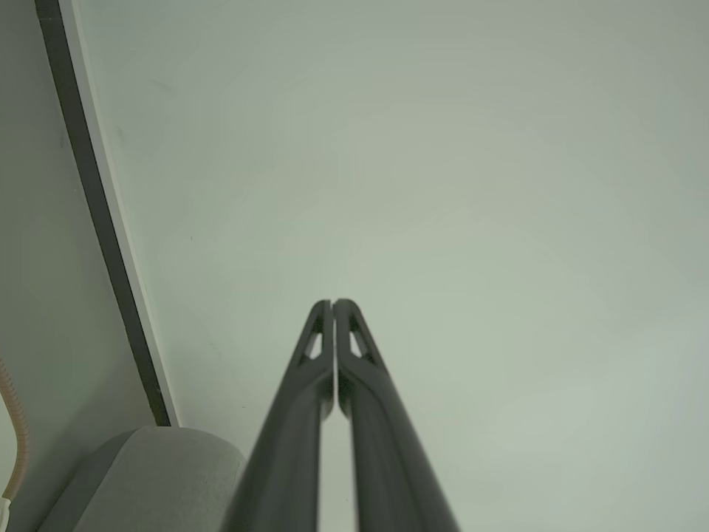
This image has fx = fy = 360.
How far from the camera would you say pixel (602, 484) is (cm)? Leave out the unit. 108.2
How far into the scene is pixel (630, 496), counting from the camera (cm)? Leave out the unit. 111.5
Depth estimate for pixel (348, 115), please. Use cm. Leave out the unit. 63.3
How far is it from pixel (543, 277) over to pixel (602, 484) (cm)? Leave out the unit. 79.0
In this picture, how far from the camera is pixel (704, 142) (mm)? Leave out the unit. 660
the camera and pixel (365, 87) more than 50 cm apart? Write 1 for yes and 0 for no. 1
